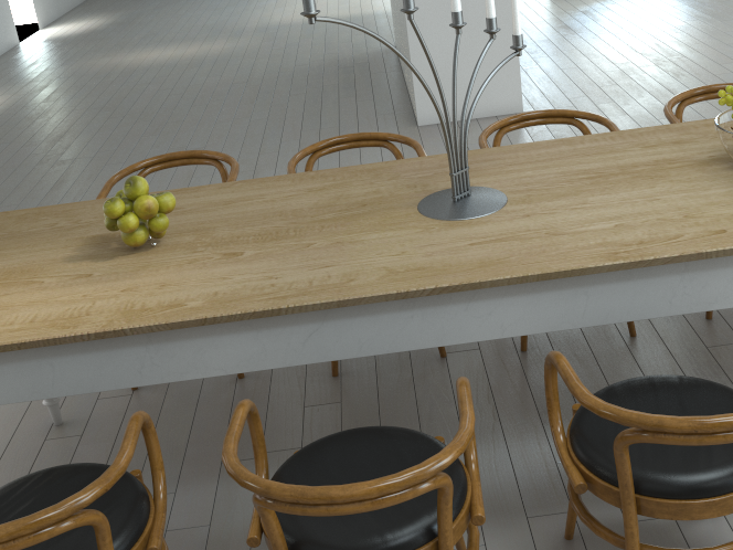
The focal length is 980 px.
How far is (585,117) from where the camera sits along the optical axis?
3775mm

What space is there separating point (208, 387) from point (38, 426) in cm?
61

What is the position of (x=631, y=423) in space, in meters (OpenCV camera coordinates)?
(0.52, 0.29, 1.92)

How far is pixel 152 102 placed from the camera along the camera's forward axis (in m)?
8.02

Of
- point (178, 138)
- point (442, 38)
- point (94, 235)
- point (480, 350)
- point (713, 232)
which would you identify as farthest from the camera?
point (178, 138)

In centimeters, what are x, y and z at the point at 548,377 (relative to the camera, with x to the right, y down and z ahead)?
(43, 24, 233)

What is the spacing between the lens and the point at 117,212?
274cm

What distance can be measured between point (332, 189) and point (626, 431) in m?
1.42

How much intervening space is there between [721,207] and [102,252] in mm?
1746

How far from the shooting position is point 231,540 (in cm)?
289

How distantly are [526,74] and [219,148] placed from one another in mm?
2417

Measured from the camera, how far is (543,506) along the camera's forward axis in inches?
111

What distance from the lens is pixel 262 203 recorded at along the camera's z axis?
3.08m

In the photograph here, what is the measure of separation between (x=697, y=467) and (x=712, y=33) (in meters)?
6.44

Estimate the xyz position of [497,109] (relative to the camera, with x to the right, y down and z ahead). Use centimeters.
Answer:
(87, -109, 639)

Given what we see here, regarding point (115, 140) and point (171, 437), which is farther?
point (115, 140)

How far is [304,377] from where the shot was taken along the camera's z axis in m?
3.66

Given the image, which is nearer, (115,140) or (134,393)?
(134,393)

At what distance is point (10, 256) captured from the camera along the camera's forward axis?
9.65ft

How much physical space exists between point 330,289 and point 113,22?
1084cm

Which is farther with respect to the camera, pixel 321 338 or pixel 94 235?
pixel 94 235

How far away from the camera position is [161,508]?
7.65 ft

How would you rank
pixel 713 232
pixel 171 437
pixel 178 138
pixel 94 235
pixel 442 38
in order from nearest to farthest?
pixel 713 232 → pixel 94 235 → pixel 171 437 → pixel 442 38 → pixel 178 138
